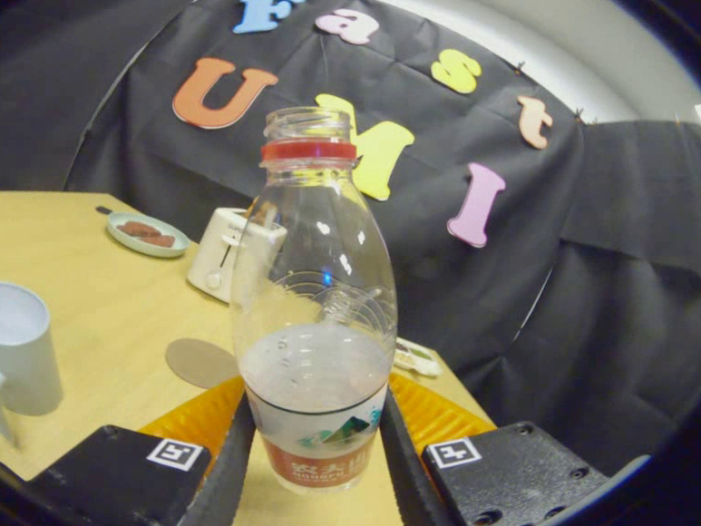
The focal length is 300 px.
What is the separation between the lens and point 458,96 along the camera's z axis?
0.856 metres

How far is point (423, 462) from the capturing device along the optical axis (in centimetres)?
6.9

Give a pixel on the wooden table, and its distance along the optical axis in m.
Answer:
(89, 267), 0.335 m

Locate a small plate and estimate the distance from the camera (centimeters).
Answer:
[148,235], 50.4 centimeters

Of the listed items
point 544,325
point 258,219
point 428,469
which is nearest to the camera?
point 428,469

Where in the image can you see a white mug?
(12, 348)

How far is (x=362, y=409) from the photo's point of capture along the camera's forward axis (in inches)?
3.80

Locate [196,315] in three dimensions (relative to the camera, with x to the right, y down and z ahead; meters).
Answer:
(-0.222, 0.089, 0.385)

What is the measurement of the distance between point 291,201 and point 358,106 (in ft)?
2.960

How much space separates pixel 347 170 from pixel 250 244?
42mm

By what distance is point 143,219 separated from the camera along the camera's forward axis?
1.863ft

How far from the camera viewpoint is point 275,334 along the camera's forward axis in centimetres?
8.8

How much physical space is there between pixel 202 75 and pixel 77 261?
847mm

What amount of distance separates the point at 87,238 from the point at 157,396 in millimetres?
415

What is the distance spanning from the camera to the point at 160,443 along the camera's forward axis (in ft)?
0.195

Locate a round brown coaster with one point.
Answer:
(200,362)

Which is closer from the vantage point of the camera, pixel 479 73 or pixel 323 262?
pixel 323 262

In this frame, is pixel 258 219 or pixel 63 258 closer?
pixel 258 219

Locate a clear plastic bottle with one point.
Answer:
(314, 312)

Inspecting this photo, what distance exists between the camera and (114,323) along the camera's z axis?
0.275 meters

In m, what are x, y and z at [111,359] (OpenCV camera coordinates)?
(-0.250, 0.122, 0.225)

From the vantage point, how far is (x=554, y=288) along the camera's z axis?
88.7 cm

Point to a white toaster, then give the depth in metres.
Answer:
[227,253], 0.451 metres
